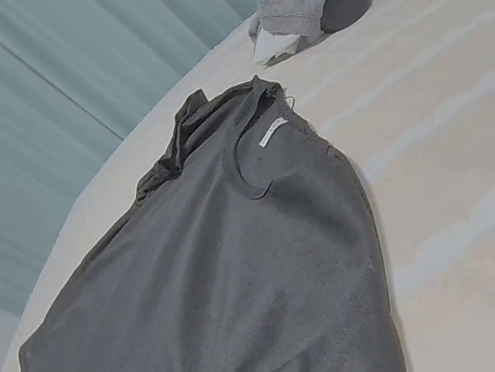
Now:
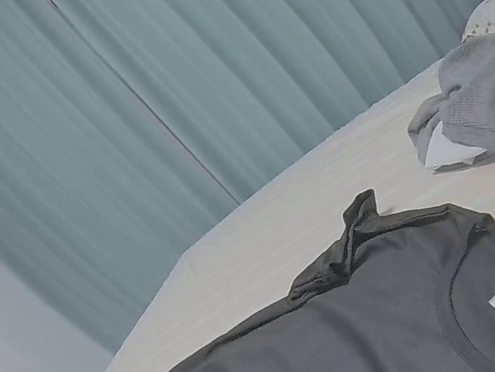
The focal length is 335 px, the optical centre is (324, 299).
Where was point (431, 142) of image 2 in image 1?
[259, 38]
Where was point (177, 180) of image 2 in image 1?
[58, 126]
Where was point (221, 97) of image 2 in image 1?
[92, 32]
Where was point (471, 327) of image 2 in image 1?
[248, 177]
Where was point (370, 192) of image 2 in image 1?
[200, 92]
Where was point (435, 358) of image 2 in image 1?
[219, 209]
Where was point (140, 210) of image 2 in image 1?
[25, 165]
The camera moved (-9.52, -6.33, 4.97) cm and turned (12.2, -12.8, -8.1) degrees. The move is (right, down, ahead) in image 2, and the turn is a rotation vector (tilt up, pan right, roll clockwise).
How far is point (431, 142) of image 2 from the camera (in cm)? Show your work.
In image 1: (259, 38)
Lens distortion: too large to triangulate
Estimated depth: about 42.5 cm
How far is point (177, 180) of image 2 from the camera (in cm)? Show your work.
In image 1: (58, 126)
Lens distortion: too large to triangulate
Estimated depth: about 159.5 cm
